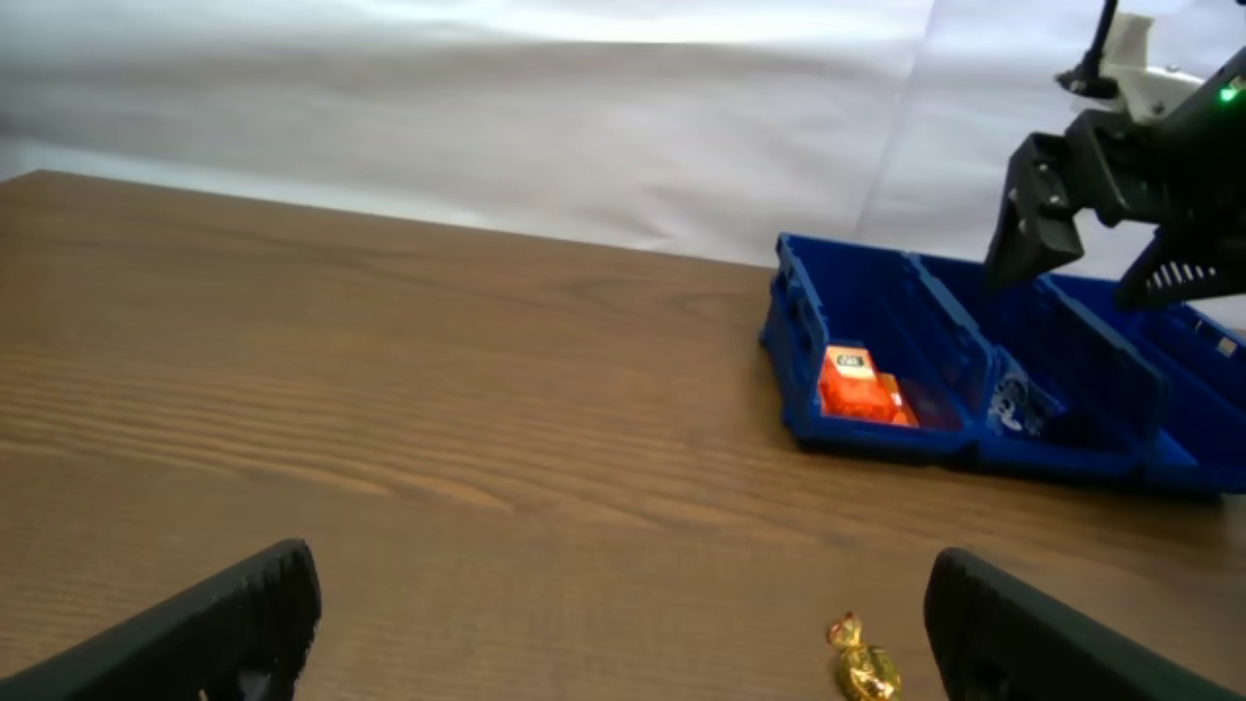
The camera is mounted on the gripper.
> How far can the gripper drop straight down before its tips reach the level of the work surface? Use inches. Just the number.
6
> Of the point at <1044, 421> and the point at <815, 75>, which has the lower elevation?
point at <1044, 421>
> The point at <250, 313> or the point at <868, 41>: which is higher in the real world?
point at <868, 41>
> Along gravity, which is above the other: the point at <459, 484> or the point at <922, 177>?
point at <922, 177>
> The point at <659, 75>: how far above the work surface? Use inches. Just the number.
6
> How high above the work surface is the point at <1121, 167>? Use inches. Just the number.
8
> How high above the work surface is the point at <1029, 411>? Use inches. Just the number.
1
